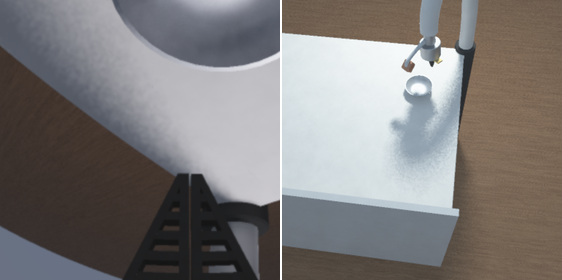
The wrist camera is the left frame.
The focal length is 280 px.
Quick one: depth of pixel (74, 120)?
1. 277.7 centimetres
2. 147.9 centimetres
2
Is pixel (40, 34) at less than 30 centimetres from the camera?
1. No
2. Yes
2
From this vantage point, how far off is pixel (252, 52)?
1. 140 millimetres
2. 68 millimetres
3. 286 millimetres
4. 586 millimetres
1
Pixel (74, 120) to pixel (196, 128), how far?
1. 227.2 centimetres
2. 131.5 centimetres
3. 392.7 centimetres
2
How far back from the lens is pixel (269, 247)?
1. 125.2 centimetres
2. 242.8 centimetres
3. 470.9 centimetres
2
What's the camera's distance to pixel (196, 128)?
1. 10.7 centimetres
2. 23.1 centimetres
2
